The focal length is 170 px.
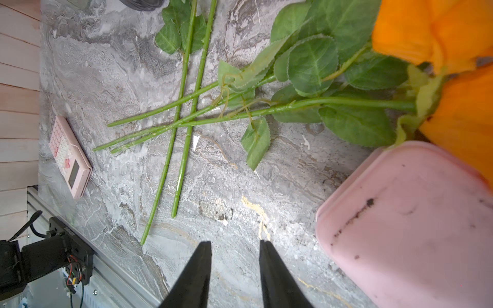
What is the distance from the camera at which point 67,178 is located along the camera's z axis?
1.172ft

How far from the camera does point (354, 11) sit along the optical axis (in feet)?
0.317

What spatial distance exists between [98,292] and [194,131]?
37.7 centimetres

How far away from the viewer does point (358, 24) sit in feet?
0.324

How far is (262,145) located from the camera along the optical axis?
0.157m

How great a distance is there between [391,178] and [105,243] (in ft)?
1.395

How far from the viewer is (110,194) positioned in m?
0.309

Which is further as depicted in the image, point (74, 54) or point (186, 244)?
point (74, 54)

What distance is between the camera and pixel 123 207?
29.3 centimetres

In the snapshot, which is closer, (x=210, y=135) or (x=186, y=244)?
(x=210, y=135)

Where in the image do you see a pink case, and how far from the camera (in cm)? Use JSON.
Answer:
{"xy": [413, 226], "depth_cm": 10.0}

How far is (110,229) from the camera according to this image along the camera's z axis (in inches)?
12.29

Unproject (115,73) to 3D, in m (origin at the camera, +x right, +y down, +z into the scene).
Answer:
(-0.205, -0.124, 0.292)

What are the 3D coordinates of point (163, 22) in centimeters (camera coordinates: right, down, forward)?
(-10.1, -16.6, 23.7)

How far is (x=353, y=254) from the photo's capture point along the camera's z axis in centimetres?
11.4

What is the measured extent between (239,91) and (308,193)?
0.108 meters

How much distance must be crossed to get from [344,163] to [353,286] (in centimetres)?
9.4

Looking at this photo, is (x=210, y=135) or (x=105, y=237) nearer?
(x=210, y=135)
